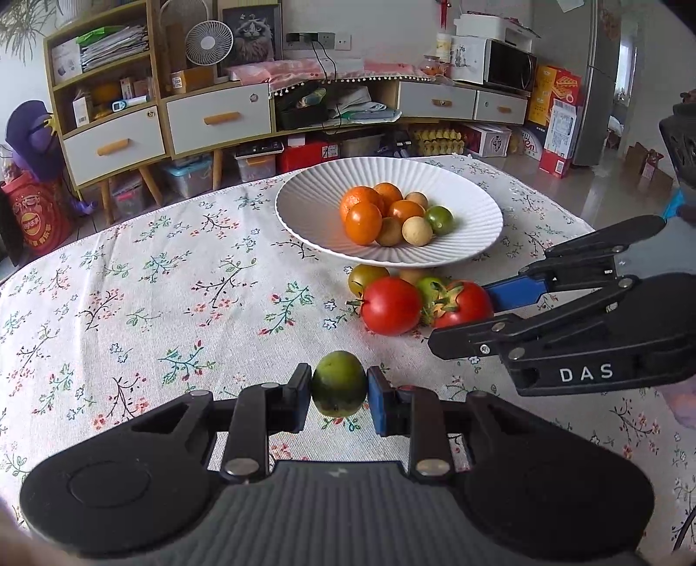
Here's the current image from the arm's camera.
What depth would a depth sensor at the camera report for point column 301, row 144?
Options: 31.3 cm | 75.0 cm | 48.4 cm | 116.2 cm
116.2 cm
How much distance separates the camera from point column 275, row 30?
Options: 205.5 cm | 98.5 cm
98.5 cm
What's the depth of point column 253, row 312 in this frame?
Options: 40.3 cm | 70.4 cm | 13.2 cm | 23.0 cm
23.0 cm
